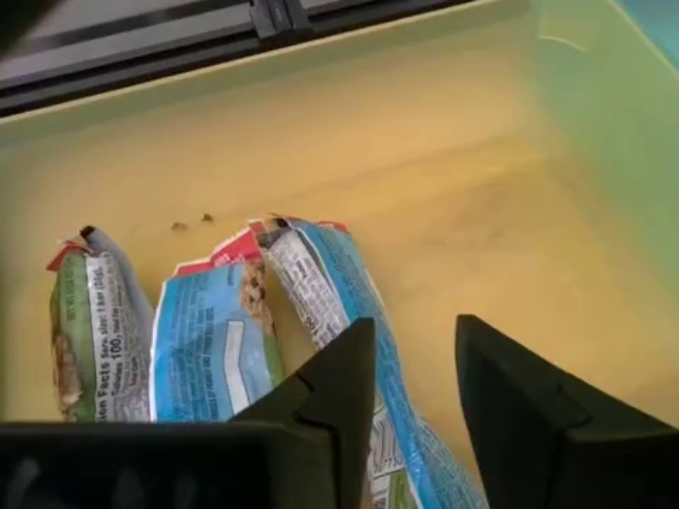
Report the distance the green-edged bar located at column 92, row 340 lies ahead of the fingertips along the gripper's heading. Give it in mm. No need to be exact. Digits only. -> 34
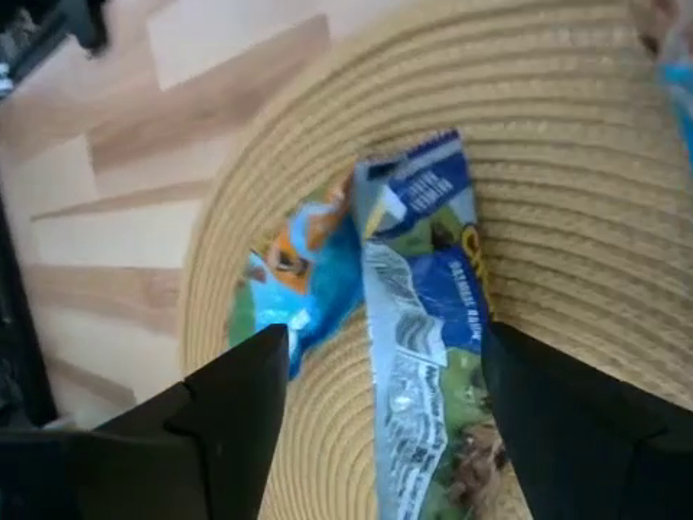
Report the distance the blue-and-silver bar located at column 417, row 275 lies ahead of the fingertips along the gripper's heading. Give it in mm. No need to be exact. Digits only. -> 20
